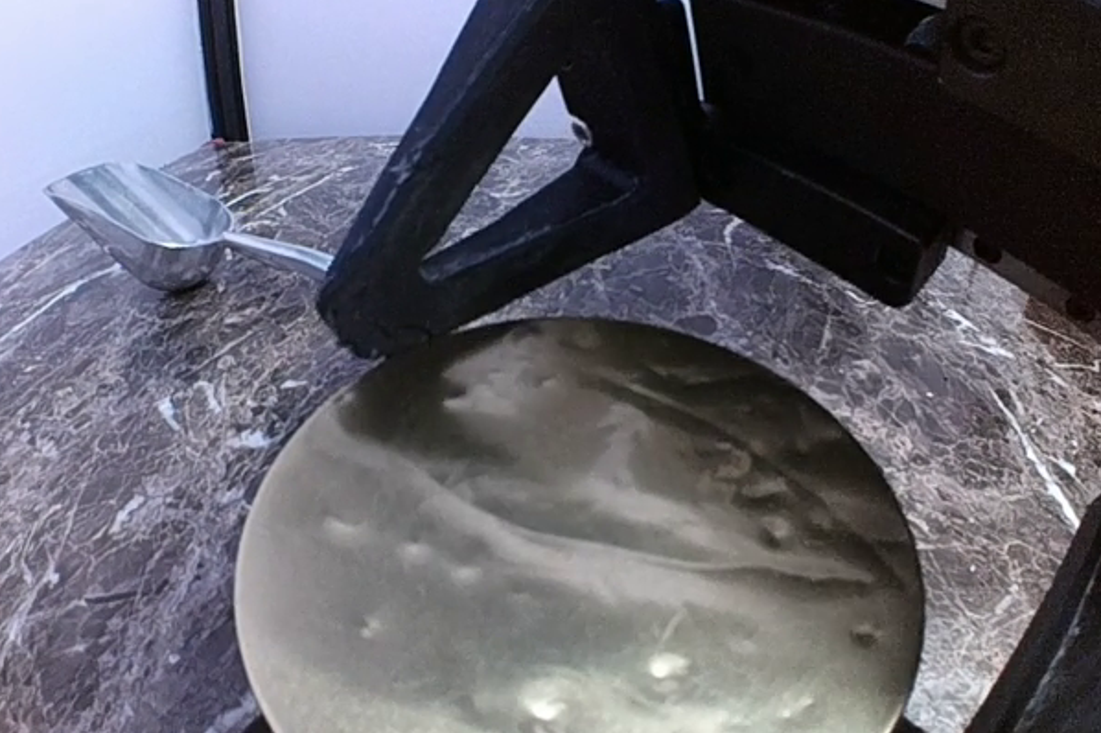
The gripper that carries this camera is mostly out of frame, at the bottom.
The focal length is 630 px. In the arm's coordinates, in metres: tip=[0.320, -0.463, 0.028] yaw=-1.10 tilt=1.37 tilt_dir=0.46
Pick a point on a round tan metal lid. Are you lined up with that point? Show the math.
Round tan metal lid: pixel (573, 566)
Spot straight below the gripper: (577, 709)
Offset right in the image ~ -0.003 m
Offset up in the image ~ -0.001 m
Image right, in the arm's axes = (cos(yaw), sin(yaw)) = (cos(-1.10), sin(-1.10)) = (0.454, -0.891)
Image up, in the arm's axes = (-sin(yaw), cos(yaw)) = (0.891, 0.454)
Move = offset right * image right + offset up * image up = -0.003 * (0.454, -0.891) + (-0.001) * (0.891, 0.454) = (-0.002, 0.002) m
New position = tip + move = (0.320, -0.463) + (-0.002, 0.002) = (0.318, -0.461) m
Length of the move = sqrt((-0.002)**2 + 0.002**2) = 0.003 m
Lined up (within 0.02 m)? 0.003 < 0.02, so yes
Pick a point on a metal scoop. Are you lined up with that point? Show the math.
Metal scoop: pixel (173, 223)
Spot straight below the gripper: (577, 709)
Offset right in the image ~ -0.191 m
Offset up in the image ~ 0.213 m
Image right, in the arm's axes = (cos(yaw), sin(yaw)) = (cos(-1.10), sin(-1.10)) = (0.454, -0.891)
Image up, in the arm's axes = (-sin(yaw), cos(yaw)) = (0.891, 0.454)
Move = offset right * image right + offset up * image up = -0.191 * (0.454, -0.891) + 0.213 * (0.891, 0.454) = (0.103, 0.267) m
New position = tip + move = (0.320, -0.463) + (0.103, 0.267) = (0.423, -0.196) m
Length of the move = sqrt(0.103**2 + 0.267**2) = 0.286 m
Lined up (within 0.02 m)? 0.286 >= 0.02, so no
